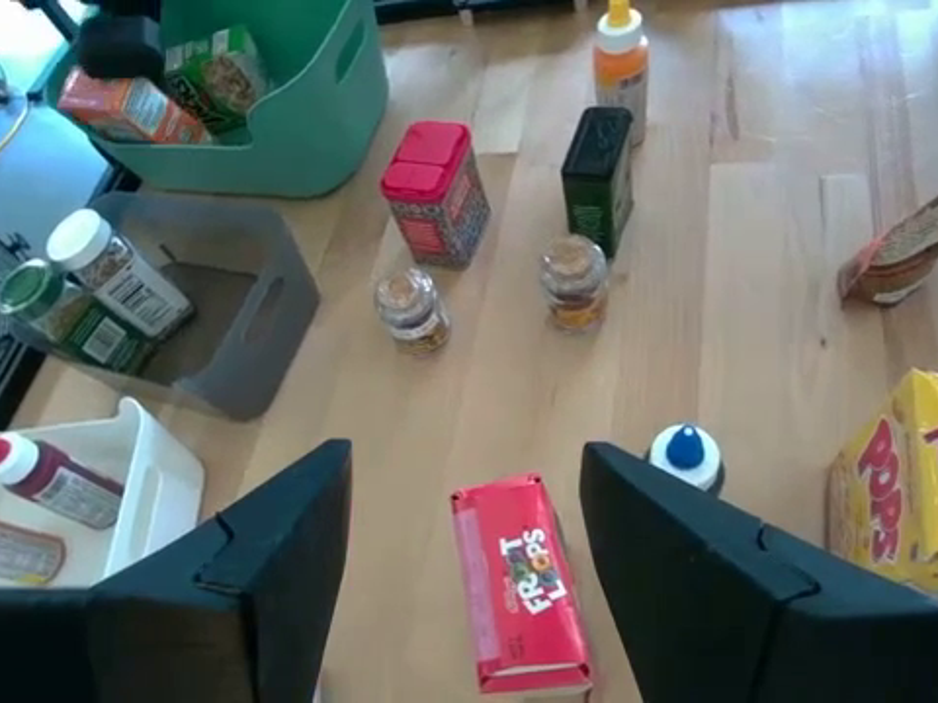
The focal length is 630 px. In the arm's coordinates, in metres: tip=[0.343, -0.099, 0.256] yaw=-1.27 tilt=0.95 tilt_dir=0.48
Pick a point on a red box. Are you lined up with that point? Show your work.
Red box: at (514, 569)
Going straight down, the gripper lands at: (535, 618)
Error right in the picture ~ -0.005 m
Error up in the picture ~ 0.017 m
Picture right, in the arm's axes = (cos(yaw), sin(yaw)) = (cos(-1.27), sin(-1.27)) = (0.296, -0.955)
Picture up, in the arm's axes = (-sin(yaw), cos(yaw)) = (0.955, 0.296)
Move = error right * picture right + error up * picture up = -0.005 * (0.296, -0.955) + 0.017 * (0.955, 0.296) = (0.015, 0.010) m
Target = tip + move = (0.343, -0.099) + (0.015, 0.010) = (0.358, -0.089) m
Length of the move = sqrt(0.015**2 + 0.010**2) = 0.018 m
Lined up (within 0.02 m)? 0.018 < 0.02, so yes
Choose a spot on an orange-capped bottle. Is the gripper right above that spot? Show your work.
Orange-capped bottle: at (620, 57)
Going straight down, the gripper lands at: (535, 618)
Error right in the picture ~ 0.093 m
Error up in the picture ~ 0.343 m
Picture right, in the arm's axes = (cos(yaw), sin(yaw)) = (cos(-1.27), sin(-1.27)) = (0.296, -0.955)
Picture up, in the arm's axes = (-sin(yaw), cos(yaw)) = (0.955, 0.296)
Move = error right * picture right + error up * picture up = 0.093 * (0.296, -0.955) + 0.343 * (0.955, 0.296) = (0.355, 0.013) m
Target = tip + move = (0.343, -0.099) + (0.355, 0.013) = (0.698, -0.086) m
Length of the move = sqrt(0.355**2 + 0.013**2) = 0.355 m
Lined up (within 0.02 m)? 0.355 >= 0.02, so no
